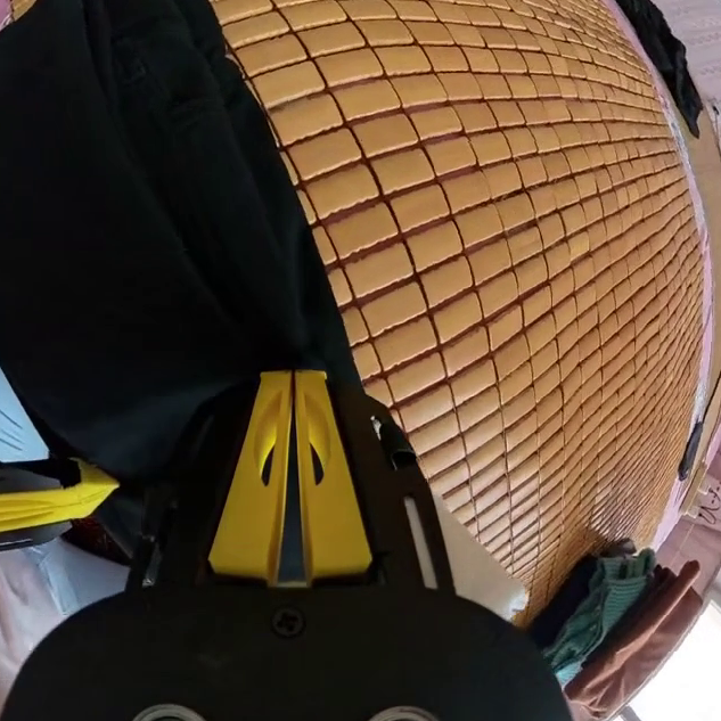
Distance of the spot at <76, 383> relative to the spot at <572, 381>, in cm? 38.8 cm.
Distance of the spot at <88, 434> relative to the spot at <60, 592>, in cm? 39.0 cm.
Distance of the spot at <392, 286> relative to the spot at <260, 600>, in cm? 17.2 cm.
